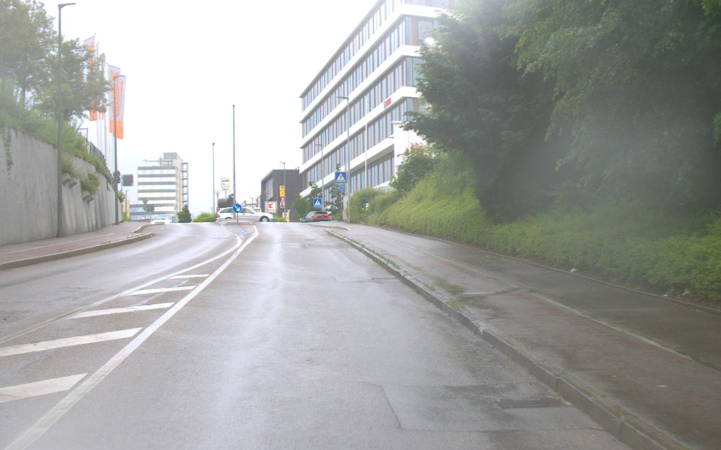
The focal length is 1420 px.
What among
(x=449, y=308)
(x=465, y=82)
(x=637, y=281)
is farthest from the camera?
(x=465, y=82)

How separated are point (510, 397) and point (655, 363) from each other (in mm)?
1634

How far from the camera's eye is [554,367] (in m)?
12.2

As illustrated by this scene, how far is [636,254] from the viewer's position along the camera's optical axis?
21.8m

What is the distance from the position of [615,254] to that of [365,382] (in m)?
12.3

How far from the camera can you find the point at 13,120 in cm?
4164

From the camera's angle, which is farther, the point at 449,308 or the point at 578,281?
the point at 578,281

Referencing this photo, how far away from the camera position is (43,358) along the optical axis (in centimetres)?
1324

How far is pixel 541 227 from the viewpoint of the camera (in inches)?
1259

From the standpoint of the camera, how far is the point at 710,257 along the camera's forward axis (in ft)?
60.1

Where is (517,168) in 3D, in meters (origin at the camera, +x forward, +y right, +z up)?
(37.22, 4.13, 1.48)

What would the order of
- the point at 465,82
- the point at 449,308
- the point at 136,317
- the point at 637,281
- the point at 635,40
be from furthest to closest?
the point at 465,82 > the point at 635,40 > the point at 637,281 > the point at 449,308 > the point at 136,317

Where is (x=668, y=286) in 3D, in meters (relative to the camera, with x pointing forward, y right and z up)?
(20.15, 4.38, -0.87)

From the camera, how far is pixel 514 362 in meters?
13.0

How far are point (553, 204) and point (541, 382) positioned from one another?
2469 centimetres

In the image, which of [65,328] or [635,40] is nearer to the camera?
[65,328]

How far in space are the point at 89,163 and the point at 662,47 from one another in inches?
1499

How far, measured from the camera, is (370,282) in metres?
26.2

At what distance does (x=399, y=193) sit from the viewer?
76.5 m

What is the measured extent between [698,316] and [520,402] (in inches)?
250

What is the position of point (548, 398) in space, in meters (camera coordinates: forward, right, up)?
(10.94, 1.45, -1.33)

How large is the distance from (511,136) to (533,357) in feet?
78.8

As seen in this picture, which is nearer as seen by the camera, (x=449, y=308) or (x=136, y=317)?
(x=136, y=317)
